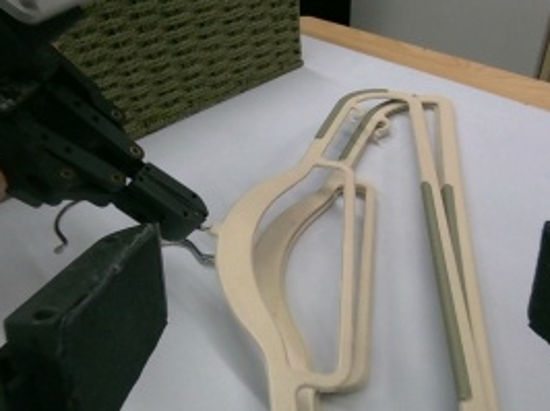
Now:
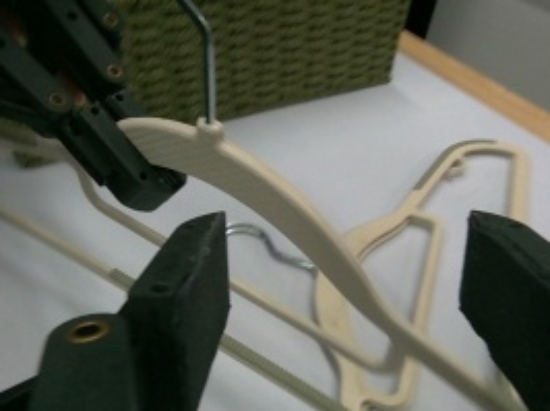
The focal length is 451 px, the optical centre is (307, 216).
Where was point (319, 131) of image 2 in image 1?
[236, 127]
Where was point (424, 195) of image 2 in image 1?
[352, 162]
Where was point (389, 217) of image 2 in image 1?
[318, 193]
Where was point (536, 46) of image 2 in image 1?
[456, 11]
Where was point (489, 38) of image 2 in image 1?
[410, 14]
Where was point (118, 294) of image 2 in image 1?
hidden
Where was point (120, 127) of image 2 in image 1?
moved
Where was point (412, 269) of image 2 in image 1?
[350, 239]
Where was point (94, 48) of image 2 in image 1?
moved
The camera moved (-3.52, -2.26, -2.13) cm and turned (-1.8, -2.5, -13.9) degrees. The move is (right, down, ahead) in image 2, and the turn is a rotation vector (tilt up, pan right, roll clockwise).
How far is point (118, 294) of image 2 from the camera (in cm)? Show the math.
In image 1: hidden, so can't triangulate
Depth by eye ≈ 27.3 cm
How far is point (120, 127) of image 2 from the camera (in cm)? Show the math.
In image 1: it moved, so can't triangulate
Depth by eye ≈ 15.6 cm
